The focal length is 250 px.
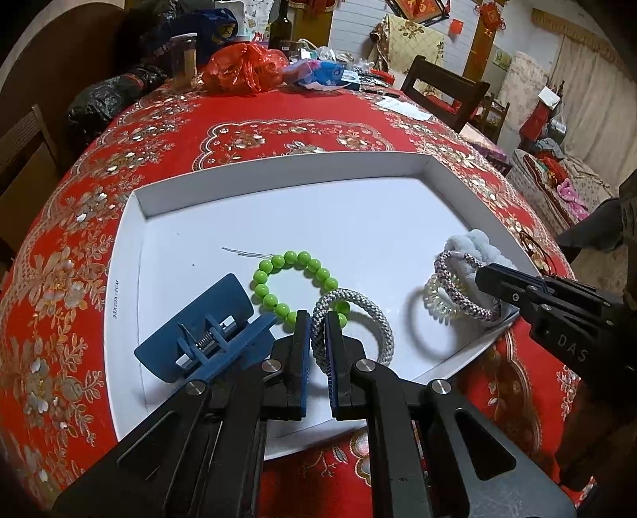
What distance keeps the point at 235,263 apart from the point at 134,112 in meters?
0.574

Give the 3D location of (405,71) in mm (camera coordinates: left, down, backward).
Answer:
(-1008, -2095, -1991)

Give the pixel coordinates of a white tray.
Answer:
(279, 175)

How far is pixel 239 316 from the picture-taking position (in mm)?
115

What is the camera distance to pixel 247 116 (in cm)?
35.9

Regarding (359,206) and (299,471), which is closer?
(299,471)

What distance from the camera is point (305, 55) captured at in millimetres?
617

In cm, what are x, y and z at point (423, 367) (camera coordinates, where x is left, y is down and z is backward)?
(-7.2, 7.0, -14.0)

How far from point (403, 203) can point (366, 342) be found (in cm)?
16.1

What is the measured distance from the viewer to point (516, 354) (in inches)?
5.89

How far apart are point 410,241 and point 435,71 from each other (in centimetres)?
82.8

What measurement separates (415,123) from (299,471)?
0.597 m

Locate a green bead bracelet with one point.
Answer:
(295,275)

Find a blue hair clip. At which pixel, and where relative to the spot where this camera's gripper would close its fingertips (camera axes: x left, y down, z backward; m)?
[207, 327], offset (0.049, -0.004, 0.028)

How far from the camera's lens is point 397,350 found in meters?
0.147

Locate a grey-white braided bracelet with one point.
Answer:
(358, 319)

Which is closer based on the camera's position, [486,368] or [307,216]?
[486,368]

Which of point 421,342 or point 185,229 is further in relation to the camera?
point 185,229

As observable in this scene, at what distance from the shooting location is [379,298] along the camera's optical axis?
17.0 cm

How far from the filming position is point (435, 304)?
0.555 ft

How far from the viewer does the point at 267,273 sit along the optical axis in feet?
0.542
